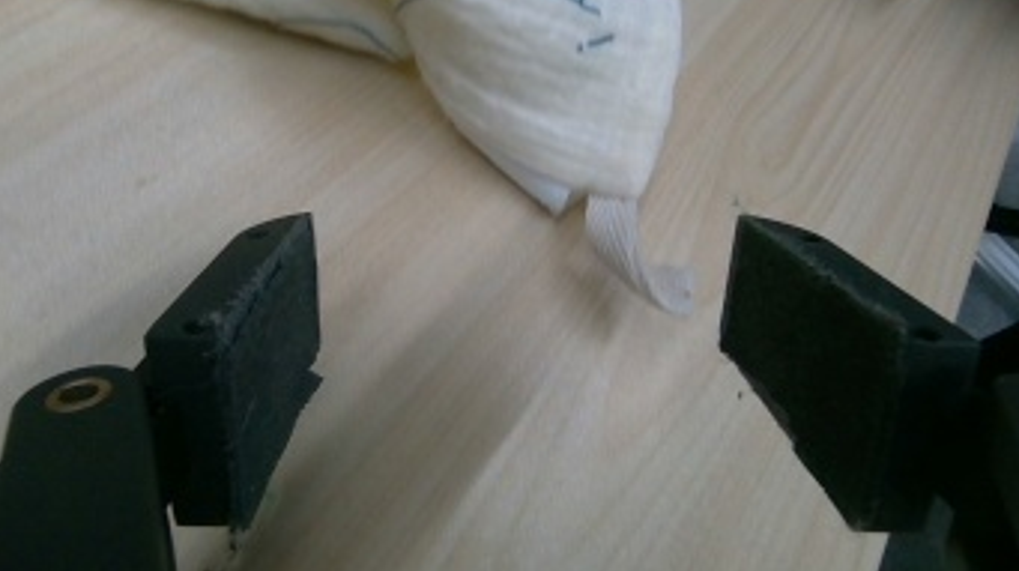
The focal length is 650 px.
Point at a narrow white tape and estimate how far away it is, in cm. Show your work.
Pixel: (637, 258)
Edges: (591, 194), (683, 316)
Span in pixels = √((683 − 591)² + (316 − 194)²) = 153 px
Actual span ≈ 3.4 cm
Distance from the camera = focal length × actual span ÷ span in pixels = 650 × 3.4 ÷ 153 = 14.4 cm
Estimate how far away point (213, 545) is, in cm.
10.5
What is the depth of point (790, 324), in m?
0.085
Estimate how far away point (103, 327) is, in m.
0.111
